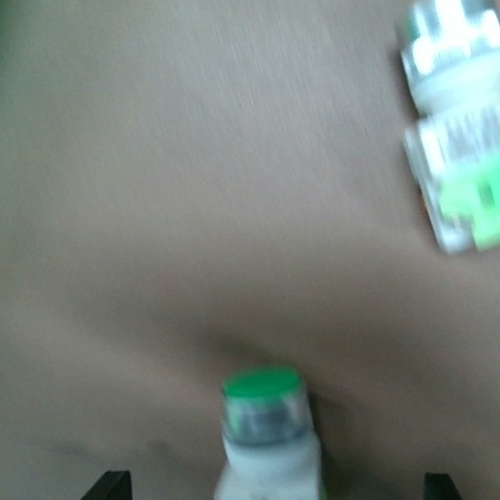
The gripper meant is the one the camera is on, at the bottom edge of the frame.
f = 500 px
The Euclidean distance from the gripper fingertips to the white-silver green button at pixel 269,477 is 2.0 centimetres.
